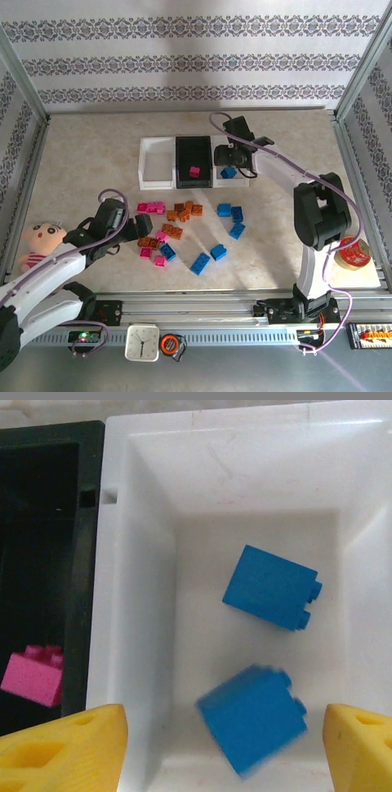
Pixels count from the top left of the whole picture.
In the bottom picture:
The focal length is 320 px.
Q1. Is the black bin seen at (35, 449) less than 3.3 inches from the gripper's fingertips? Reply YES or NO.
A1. NO

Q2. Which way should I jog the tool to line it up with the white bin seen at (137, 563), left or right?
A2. Left, no doubt.

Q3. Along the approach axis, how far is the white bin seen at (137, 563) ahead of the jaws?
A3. That'd be 6.2 centimeters.

